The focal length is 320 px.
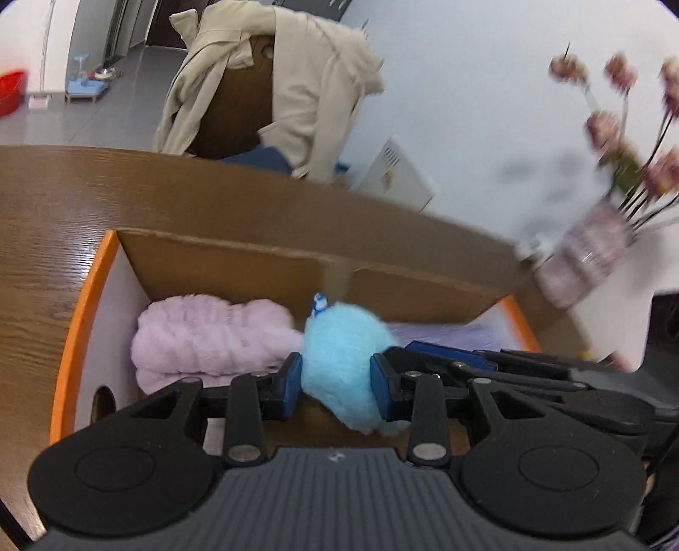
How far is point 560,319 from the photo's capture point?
0.508m

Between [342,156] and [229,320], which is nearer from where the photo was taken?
[229,320]

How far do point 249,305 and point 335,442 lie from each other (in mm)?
107

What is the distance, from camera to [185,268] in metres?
0.175

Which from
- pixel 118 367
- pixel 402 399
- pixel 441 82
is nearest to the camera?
pixel 402 399

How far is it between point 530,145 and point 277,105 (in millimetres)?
691

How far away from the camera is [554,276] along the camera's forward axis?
1.770 ft

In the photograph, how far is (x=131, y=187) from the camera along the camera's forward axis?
0.254 metres

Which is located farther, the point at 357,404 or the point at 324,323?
the point at 324,323

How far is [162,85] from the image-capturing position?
2008mm

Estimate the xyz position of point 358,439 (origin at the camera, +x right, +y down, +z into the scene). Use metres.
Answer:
(0.014, 0.108, 0.200)

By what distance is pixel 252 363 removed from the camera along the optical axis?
0.164 m

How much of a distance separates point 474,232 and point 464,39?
0.935 meters

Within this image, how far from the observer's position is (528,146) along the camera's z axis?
0.700 metres

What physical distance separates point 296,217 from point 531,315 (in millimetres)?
402

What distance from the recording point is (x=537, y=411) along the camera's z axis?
0.220 feet

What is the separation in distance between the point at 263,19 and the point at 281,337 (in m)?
0.805

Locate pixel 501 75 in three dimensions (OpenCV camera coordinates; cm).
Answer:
(52.2, -66.8, 75.5)

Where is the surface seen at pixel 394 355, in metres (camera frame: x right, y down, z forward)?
(0.028, 0.036, 0.154)

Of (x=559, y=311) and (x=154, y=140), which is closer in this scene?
(x=559, y=311)

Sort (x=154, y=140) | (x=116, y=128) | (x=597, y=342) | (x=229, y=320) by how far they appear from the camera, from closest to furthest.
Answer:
(x=229, y=320), (x=597, y=342), (x=154, y=140), (x=116, y=128)

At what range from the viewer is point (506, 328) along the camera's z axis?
27.1 cm

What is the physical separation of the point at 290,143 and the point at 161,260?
713mm
